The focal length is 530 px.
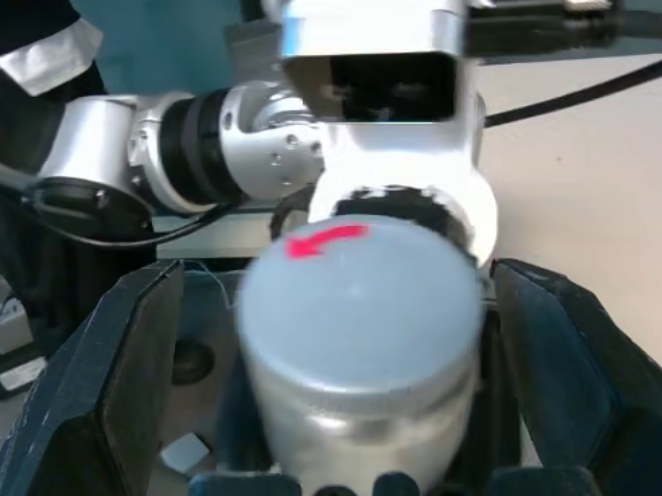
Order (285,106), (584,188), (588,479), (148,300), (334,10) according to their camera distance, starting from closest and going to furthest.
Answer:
(588,479) < (148,300) < (334,10) < (285,106) < (584,188)

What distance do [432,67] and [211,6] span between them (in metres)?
1.291

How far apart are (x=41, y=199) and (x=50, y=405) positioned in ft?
0.852

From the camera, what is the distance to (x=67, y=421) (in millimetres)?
70

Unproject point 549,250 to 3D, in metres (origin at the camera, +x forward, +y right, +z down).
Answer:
(0.404, 0.162, 0.002)

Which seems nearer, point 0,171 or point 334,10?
point 334,10

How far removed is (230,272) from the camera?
4.858 ft

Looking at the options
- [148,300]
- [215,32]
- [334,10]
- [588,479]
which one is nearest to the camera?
[588,479]

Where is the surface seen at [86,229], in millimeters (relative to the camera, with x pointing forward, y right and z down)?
(305, -146, -11)

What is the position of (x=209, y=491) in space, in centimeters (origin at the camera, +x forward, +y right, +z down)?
(6.1, -1.4, 2.9)

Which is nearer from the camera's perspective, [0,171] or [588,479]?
[588,479]

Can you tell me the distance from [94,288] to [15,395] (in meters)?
0.493

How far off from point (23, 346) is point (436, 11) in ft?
4.036

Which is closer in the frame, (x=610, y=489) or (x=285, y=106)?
(x=610, y=489)

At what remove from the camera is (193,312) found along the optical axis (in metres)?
1.408

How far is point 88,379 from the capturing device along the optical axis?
7.7 centimetres

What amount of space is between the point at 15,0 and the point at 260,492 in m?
0.726

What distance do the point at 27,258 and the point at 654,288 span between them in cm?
80.5

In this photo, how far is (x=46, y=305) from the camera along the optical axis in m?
0.852

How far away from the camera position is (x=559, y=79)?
24.57 inches

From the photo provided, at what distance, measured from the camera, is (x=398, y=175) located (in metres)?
0.204

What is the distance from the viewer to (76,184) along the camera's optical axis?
28.8 centimetres

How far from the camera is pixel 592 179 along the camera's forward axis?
1.537 ft
